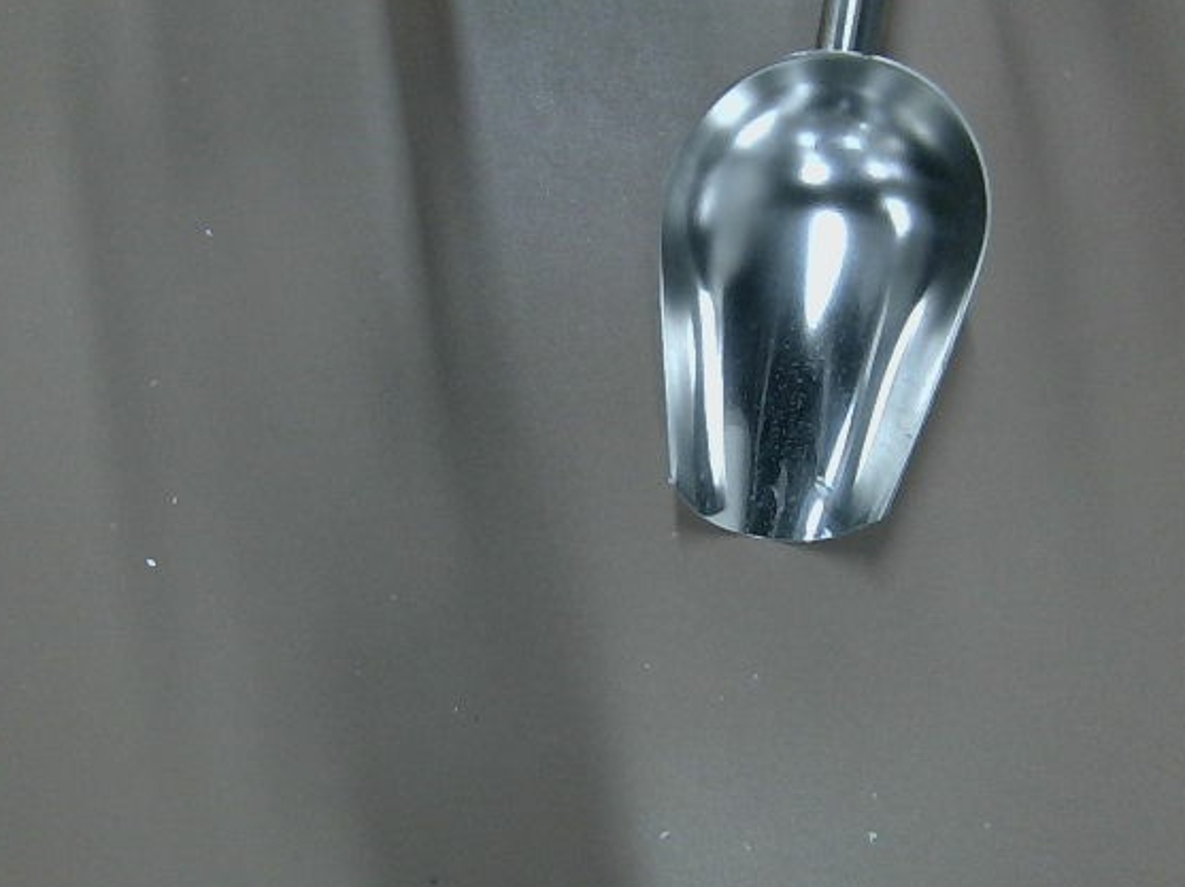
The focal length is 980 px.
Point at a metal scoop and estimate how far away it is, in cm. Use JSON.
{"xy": [826, 213], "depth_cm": 30.6}
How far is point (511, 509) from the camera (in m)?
0.337
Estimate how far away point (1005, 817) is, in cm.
31.8
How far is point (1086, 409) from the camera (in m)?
0.323
